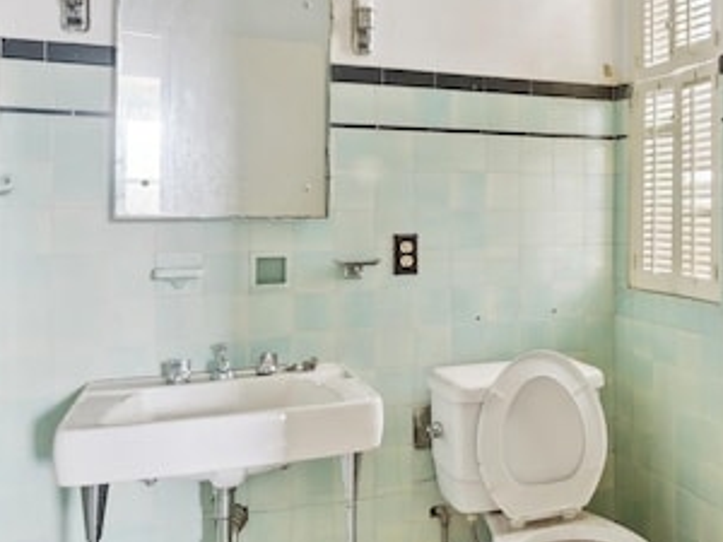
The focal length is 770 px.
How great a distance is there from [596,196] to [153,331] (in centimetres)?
137

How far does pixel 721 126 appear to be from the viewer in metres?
1.89

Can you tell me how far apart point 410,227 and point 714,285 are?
0.89m

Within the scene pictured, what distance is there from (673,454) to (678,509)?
16cm

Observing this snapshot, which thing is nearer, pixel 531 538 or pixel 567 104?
pixel 531 538

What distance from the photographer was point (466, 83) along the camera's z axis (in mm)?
2305

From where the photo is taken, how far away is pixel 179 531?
87.8 inches

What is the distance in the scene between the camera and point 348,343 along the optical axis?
2281 millimetres

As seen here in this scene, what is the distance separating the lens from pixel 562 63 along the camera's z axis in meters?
2.38

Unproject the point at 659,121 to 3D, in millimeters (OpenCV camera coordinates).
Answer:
(904, -452, 2197)

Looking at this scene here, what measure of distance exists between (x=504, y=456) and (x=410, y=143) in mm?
927

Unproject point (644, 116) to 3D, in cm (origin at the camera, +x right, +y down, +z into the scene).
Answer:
(89, -48, 227)

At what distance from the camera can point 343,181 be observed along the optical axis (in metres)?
2.24

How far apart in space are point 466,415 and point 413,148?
78 cm

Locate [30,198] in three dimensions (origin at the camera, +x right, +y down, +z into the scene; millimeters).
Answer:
(-793, -190, 2094)

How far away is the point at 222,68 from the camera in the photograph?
2149mm

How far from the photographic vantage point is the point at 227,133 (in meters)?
2.17

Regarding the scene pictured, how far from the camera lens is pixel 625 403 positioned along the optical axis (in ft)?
7.99

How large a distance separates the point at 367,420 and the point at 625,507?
3.65ft
